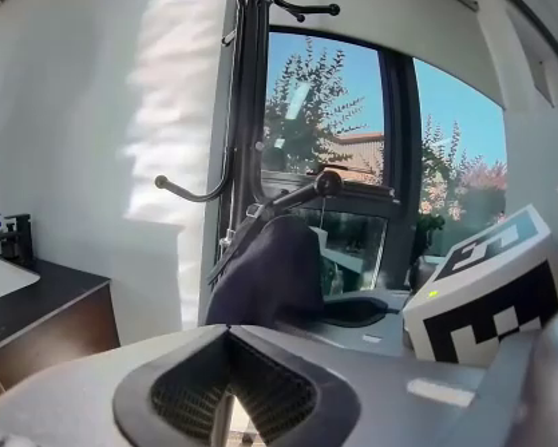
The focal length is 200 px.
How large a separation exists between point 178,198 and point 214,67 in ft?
1.225

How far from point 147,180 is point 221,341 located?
20.26 inches

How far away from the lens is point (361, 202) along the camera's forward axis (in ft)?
2.703

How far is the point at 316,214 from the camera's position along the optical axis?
854 millimetres

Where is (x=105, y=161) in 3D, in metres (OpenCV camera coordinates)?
(-0.484, -0.190, 0.427)

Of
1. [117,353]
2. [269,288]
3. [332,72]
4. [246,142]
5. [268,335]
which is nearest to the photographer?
[117,353]

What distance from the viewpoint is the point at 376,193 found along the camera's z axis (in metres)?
0.831

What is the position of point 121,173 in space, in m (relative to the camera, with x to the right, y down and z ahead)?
(-0.427, -0.147, 0.439)

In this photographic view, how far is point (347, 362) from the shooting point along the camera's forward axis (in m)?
0.073

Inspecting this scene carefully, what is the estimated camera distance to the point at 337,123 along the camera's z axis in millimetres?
839

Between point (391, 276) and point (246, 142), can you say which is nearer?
point (246, 142)

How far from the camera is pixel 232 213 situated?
259 mm

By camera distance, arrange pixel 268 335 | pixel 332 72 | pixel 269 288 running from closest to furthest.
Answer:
pixel 268 335
pixel 269 288
pixel 332 72

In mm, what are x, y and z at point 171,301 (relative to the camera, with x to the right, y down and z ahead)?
(-297, 229, 497)

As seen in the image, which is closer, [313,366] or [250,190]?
[313,366]

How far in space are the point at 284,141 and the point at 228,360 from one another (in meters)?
0.824

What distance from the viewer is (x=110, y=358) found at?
0.054 m

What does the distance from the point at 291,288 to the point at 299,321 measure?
0.026 metres

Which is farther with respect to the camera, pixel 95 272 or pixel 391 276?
pixel 391 276

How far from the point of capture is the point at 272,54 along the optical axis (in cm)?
76.6

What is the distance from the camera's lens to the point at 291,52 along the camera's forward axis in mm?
781

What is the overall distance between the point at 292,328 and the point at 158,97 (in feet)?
2.011

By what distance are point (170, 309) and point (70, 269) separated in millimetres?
378
